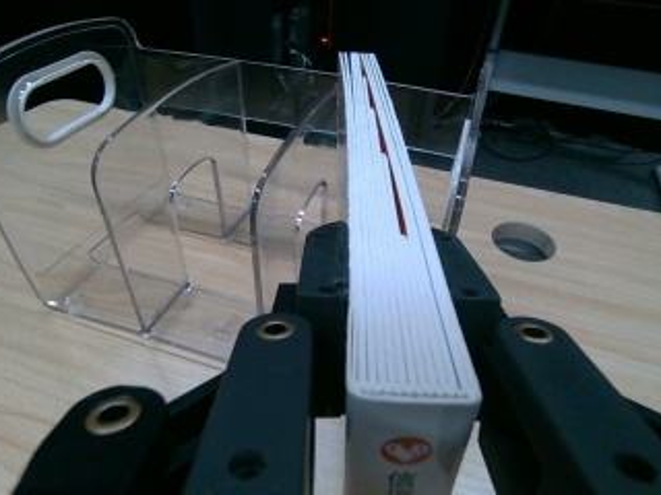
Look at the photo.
Input: From the camera, how far is the spot at pixel [321, 289]?
A. 3.1 inches
B. 1.4 inches
C. 6.6 inches
Output: A
Input: The white book @ [401, 300] is it farther from camera than the spot at pixel [9, 155]?
A. Yes
B. No
Output: B
Input: What is the Euclidean distance between the spot at pixel [438, 40] and the white book @ [401, 300]?
A. 60.7 inches
B. 118.4 inches
Output: A
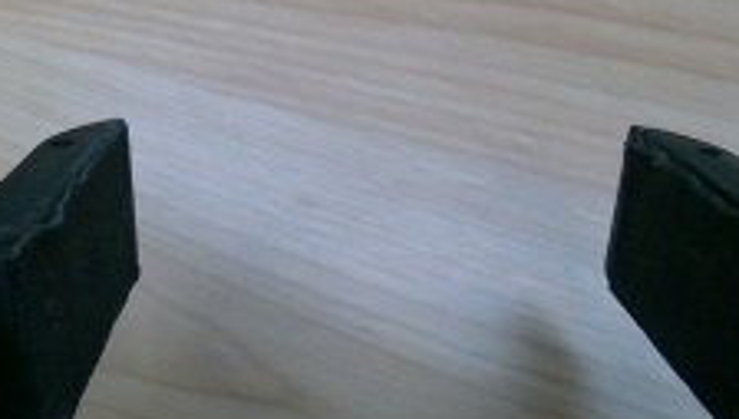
Input: From the camera, how far is the spot at pixel [555, 136]?
A. 22.5 inches
B. 2.6 inches
C. 11.0 inches
D. 5.4 inches
Output: D
Input: What is the Euclidean distance between the spot at pixel [687, 70] and the spot at pixel [486, 166]?
A. 1.9 inches
B. 1.0 inches
Output: A
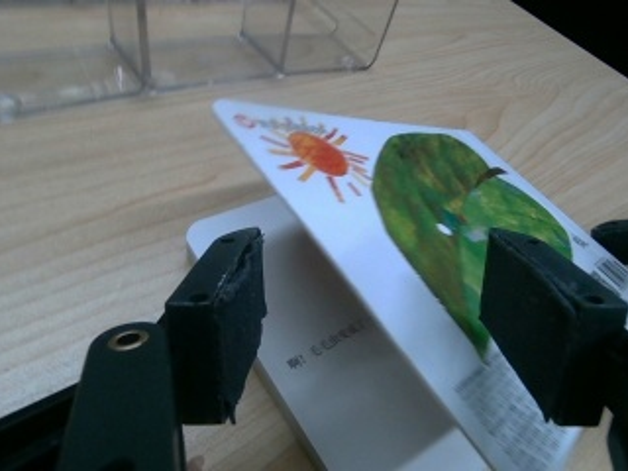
Input: From the camera, how far is the spot at pixel [83, 61]?
A. 9.0 inches
B. 14.2 inches
Output: A
Input: What is the Euclidean distance between the spot at pixel [42, 326] and the spot at pixel [466, 77]?
A. 12.8 inches
B. 6.4 inches
Output: A
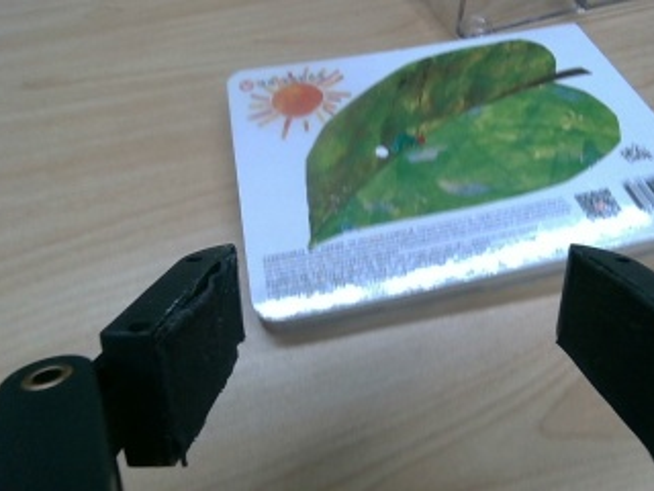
Input: From the camera, how far is the book @ [456, 154]?
A. 2.5 inches
B. 3.5 inches
C. 4.9 inches
D. 7.0 inches
Output: D
Input: What is the Euclidean distance between the spot at pixel [342, 326] and the spot at pixel [293, 432]?
A. 1.5 inches
B. 0.9 inches
C. 2.6 inches
Output: A
